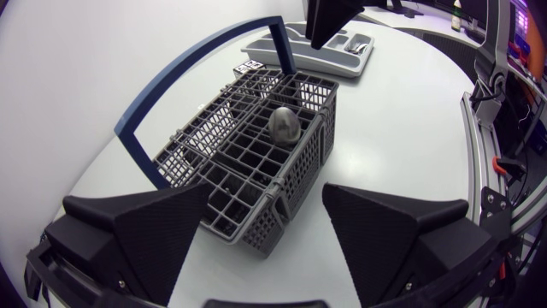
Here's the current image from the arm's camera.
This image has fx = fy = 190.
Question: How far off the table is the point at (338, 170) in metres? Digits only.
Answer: 0.000

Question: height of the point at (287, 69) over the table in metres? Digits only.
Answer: 0.131

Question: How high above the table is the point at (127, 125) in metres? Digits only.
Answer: 0.208

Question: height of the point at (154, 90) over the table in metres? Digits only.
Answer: 0.212

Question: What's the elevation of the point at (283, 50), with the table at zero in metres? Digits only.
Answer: 0.160

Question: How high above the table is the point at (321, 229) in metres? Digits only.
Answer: 0.000

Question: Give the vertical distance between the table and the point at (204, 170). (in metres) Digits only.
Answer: 0.121

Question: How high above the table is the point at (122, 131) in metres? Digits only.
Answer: 0.207

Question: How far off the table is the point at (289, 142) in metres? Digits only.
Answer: 0.125

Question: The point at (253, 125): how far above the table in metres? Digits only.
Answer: 0.121

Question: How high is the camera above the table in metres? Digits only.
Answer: 0.255

